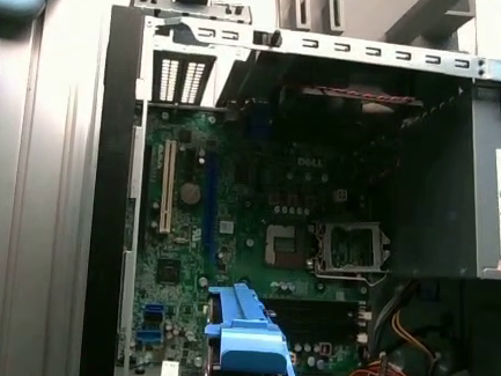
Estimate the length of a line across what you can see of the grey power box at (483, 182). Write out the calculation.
Real size ≈ 13.8 cm
Endpoints: (483, 87), (483, 278)
Apparent size = 278 - 87 = 191 px
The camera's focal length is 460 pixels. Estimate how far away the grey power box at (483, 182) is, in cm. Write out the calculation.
Distance from the camera = focal length * real size / apparent size = 460 * 13.8 / 191 = 33.2 cm
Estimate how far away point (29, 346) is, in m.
0.413
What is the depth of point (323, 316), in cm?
43.1
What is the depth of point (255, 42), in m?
0.293
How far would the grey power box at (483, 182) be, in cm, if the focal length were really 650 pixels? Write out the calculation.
Distance from the camera = focal length * real size / apparent size = 650 * 13.8 / 191 = 47.0 cm
